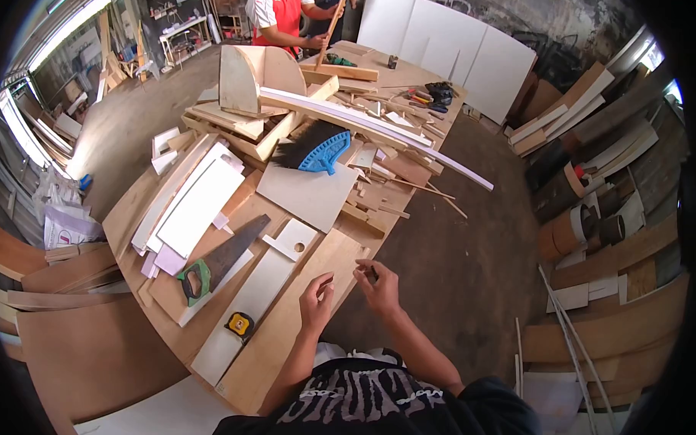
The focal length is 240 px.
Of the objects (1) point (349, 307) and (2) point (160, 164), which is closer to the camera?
(2) point (160, 164)

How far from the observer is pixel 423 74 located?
1.54m

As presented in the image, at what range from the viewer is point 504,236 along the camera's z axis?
1716 mm

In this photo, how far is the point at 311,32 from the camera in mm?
2598

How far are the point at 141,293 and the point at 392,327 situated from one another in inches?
36.12

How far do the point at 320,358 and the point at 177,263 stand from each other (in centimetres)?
58.8

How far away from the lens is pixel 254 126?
0.87m

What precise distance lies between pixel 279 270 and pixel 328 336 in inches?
31.28

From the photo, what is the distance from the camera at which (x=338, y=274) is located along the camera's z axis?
783mm

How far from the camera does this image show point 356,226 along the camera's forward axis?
877 millimetres

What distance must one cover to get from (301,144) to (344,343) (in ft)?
3.96

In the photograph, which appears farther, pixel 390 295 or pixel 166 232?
pixel 166 232

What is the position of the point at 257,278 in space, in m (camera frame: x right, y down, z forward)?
(-0.310, 0.212, 0.746)

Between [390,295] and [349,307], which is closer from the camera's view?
[390,295]

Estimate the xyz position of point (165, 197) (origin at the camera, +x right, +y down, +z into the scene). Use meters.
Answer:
(-0.710, -0.075, 0.711)

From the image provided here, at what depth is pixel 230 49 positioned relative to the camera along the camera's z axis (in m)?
0.67

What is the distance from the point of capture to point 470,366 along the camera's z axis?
3.941ft

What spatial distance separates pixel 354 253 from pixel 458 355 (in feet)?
3.67

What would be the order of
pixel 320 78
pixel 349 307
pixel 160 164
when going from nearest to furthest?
pixel 160 164, pixel 320 78, pixel 349 307

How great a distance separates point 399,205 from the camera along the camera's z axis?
0.95m

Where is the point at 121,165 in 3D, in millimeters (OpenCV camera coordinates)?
(-2911, -654, 1889)

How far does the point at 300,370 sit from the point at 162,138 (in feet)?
3.98

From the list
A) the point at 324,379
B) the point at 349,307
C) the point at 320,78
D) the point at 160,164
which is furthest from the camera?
the point at 349,307
